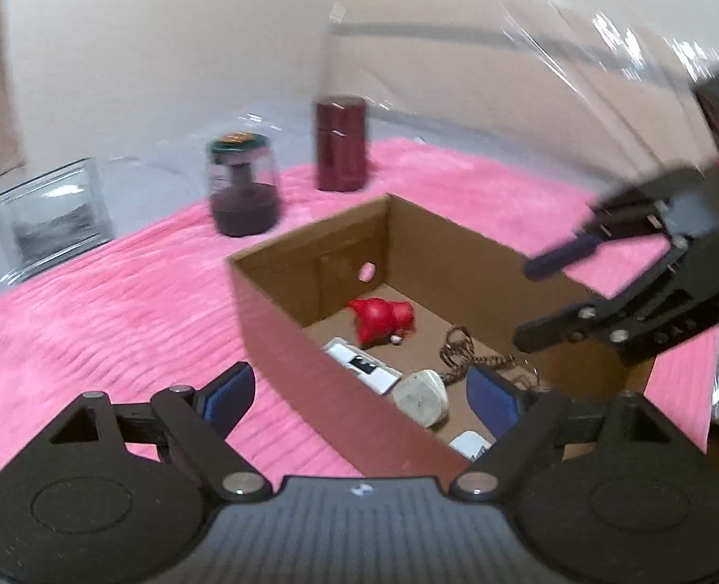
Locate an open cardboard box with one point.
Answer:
(285, 312)

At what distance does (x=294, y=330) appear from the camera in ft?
0.906

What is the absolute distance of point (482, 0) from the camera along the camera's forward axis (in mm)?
961

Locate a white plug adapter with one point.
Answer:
[470, 443]

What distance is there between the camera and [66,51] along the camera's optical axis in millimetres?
784

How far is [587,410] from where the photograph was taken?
0.284ft

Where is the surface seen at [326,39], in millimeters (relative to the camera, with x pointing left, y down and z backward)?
(140, -1058, -1447)

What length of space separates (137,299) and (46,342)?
0.488ft

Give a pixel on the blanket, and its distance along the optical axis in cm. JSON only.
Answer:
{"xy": [103, 317], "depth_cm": 45.4}

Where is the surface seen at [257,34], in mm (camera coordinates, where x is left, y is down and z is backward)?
(381, -949, -1228)

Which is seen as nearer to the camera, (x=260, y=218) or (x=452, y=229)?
(x=452, y=229)

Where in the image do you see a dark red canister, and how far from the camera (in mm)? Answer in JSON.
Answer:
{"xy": [342, 143], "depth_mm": 738}

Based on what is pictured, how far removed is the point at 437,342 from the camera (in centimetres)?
44.4

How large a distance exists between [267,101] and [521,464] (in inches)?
62.65

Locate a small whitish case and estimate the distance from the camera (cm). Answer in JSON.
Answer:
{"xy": [421, 398], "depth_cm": 34.3}

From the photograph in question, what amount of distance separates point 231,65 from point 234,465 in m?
1.497

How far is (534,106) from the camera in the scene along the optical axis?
993 millimetres

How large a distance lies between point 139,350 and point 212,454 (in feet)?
1.360

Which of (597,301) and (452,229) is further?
(452,229)

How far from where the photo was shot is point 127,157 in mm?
1088

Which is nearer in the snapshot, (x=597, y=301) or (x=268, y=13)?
(x=597, y=301)

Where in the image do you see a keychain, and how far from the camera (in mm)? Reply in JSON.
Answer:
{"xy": [459, 352], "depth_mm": 425}

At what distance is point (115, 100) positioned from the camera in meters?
0.989
